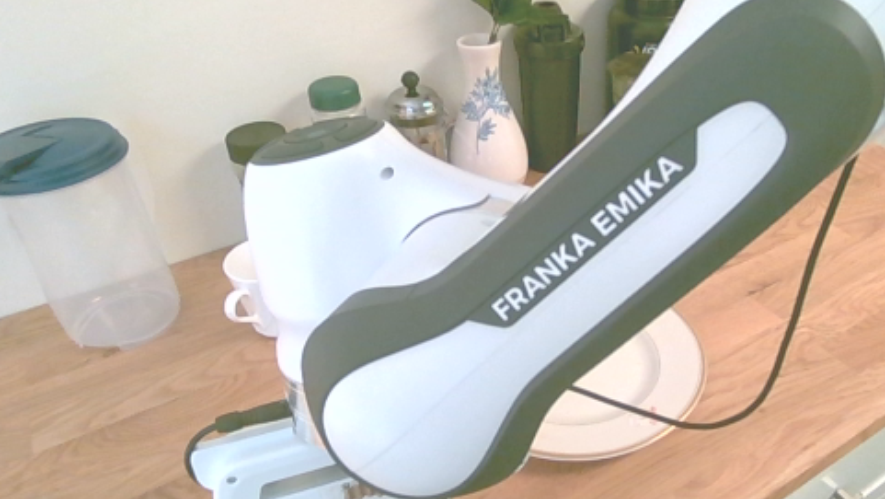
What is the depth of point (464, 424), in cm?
26.6
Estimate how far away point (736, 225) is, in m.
0.231
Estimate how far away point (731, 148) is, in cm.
22.3
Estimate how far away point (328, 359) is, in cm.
27.5
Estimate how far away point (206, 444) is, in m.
0.415
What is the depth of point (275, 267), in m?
0.358
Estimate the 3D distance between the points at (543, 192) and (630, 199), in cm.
3.0
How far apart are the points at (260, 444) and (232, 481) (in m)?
0.025
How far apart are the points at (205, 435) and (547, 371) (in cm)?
25.6
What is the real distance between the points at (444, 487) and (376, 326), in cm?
6.9
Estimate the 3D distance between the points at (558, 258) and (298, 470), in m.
0.270
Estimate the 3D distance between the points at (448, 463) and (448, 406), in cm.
2.5
